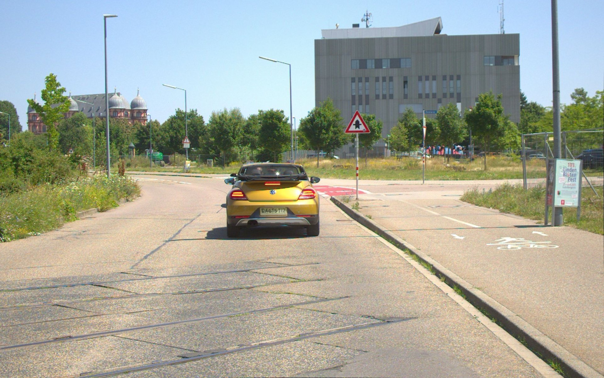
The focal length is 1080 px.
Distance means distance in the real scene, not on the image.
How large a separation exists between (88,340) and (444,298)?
4.08 meters

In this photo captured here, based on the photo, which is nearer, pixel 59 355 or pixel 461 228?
pixel 59 355

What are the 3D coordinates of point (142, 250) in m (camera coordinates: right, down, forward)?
(-2.69, 1.11, 18.49)

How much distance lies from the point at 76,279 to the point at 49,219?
1059cm

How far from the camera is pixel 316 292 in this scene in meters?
12.3

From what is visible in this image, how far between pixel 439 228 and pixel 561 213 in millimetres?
3704

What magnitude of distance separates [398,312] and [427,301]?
79cm

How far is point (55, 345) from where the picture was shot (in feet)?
29.9

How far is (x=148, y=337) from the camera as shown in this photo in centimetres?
942

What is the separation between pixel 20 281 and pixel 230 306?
375cm

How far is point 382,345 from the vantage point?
8.85 meters

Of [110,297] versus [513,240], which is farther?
[513,240]

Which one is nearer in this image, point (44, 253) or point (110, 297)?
point (110, 297)

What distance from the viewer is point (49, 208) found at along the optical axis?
24.5 metres

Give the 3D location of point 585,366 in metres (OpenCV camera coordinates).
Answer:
(1.97, 1.25, 7.45)

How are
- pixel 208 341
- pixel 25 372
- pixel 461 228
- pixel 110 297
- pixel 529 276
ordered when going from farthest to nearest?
1. pixel 461 228
2. pixel 529 276
3. pixel 110 297
4. pixel 208 341
5. pixel 25 372

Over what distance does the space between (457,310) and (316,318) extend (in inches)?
55.6

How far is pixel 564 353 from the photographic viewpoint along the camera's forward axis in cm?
796

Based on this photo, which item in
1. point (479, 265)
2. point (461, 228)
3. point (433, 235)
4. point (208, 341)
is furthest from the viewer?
point (461, 228)

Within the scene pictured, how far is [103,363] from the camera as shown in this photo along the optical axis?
8222 millimetres

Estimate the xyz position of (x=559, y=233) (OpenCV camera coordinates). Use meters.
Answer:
(4.54, 0.84, 18.81)

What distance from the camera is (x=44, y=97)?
50.2m

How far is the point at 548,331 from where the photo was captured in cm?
895
